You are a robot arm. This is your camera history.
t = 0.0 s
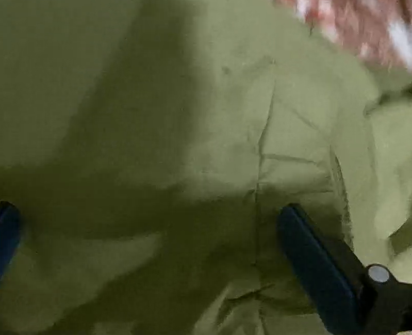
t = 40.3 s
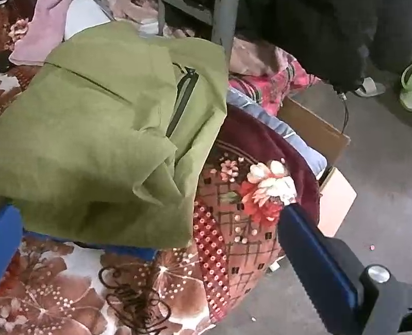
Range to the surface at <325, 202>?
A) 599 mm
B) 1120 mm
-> B
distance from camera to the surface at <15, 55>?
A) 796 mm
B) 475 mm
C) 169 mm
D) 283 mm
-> A
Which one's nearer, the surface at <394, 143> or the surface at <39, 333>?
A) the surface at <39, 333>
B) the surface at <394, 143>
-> A
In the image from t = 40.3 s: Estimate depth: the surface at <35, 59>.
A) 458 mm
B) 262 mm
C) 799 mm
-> C
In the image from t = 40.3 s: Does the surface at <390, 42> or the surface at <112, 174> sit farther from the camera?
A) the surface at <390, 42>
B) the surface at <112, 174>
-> A
